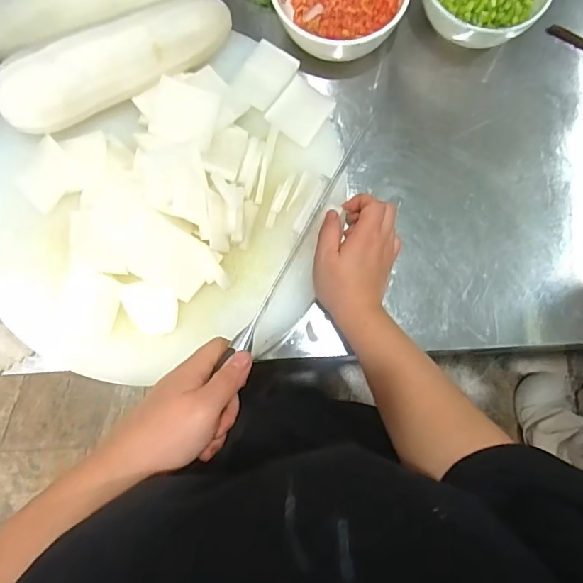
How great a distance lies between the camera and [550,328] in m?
0.476

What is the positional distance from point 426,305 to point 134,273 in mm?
290

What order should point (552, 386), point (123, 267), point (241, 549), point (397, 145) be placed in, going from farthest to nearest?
point (552, 386)
point (397, 145)
point (123, 267)
point (241, 549)

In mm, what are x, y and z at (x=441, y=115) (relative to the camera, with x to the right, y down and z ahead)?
(163, -189, 517)

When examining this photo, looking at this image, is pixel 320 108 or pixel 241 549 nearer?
pixel 241 549

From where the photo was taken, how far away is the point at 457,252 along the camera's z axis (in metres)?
0.495

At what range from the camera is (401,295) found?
49.0 centimetres

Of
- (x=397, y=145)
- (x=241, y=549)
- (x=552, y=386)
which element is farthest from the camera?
(x=552, y=386)

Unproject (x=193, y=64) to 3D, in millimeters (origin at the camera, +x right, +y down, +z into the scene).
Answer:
(-97, -225, 486)

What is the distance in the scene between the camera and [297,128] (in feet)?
1.593

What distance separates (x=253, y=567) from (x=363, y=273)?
251 millimetres

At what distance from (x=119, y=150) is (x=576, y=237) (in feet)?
1.561

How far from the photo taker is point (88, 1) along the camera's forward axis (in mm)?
508

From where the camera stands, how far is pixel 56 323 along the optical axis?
477 mm

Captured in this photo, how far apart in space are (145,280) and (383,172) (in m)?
0.266

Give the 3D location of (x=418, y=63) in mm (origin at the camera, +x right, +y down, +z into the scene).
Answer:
(140, -251, 529)

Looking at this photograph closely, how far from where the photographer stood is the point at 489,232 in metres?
0.495

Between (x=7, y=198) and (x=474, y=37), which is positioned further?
(x=474, y=37)

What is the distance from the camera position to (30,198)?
48.3cm

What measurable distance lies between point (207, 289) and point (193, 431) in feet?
0.568

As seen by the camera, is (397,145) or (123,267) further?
(397,145)

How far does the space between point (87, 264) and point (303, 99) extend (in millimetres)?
267

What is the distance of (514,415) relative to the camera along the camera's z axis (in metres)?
1.237
